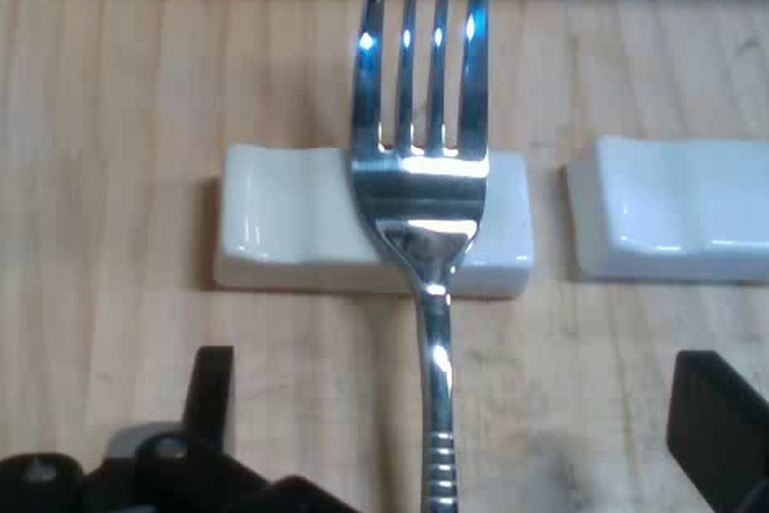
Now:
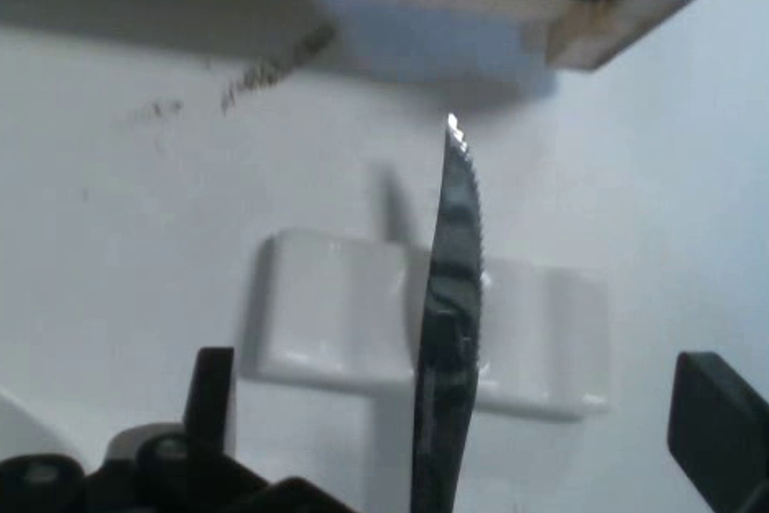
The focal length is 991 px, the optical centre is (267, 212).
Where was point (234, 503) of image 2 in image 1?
on the gripper
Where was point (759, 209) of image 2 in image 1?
out of view
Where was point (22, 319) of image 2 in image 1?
out of view
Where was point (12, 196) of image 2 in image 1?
out of view
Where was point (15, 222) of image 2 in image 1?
out of view
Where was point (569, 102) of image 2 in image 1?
out of view
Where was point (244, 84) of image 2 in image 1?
out of view
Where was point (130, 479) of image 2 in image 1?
on the gripper
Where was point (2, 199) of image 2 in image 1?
out of view
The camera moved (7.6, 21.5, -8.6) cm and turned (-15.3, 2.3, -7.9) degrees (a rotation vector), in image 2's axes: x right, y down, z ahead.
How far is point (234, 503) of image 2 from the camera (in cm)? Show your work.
In image 1: it moves with the camera, so can't triangulate
Depth by eye ≈ 11.6 cm
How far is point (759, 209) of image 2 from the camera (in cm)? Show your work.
In image 1: out of view, so can't triangulate
Depth by eye ≈ 31.5 cm
